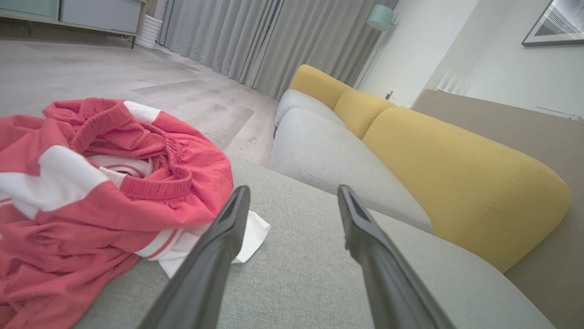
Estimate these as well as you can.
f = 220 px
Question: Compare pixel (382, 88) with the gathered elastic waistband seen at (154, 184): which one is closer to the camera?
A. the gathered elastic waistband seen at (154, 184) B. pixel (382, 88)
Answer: A

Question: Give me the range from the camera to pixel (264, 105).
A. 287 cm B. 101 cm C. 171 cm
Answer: A

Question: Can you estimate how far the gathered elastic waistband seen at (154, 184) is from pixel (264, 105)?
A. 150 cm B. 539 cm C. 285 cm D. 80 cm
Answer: C

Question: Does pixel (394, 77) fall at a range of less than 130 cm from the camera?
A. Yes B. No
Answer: B

